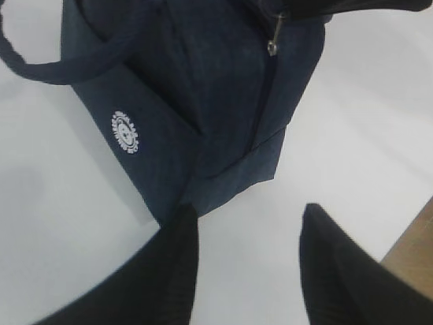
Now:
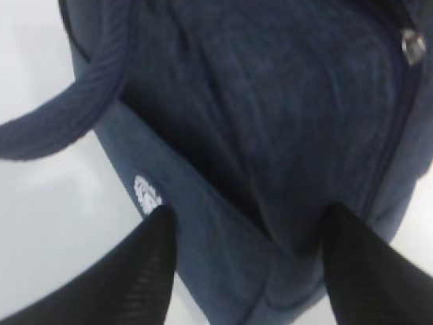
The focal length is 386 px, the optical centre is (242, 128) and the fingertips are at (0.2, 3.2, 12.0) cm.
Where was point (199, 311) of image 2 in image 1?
[146, 209]
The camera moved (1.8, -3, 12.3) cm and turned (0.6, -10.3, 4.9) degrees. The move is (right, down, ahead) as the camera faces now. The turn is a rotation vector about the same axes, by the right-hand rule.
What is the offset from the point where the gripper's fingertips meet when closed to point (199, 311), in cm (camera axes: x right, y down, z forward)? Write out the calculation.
In image 1: (146, 209)
Lens distortion: small
Without the rotation = (146, 209) rotated by (-0.6, 10.3, -4.9) degrees = (224, 216)
Parallax in y = 216 - 311 = -95 px
Pixels from centre = 216 - 128 = 88 px
Depth = (focal length * move down - pixels from centre * move ahead) / parallax = (386 * (-3) - 88 * 12.3) / (-95) = (-1158 - 1082.4) / (-95) = -2240.4 / (-95) = 23.6 cm
Right of the camera = (x - centre x) * depth / focal length = (199 - 242) * 23.6 / 386 = -2.6 cm
Down from the camera = (y - centre y) * depth / focal length = (311 - 128) * 23.6 / 386 = 11.2 cm
From the fingertips = (right, down, depth) - fingertips = (-2.6, 11.2, 23.6) - (0.2, 3.2, 12.0) = (-2.8, 8.0, 11.6) cm
Is that point where the fingertips would close? no
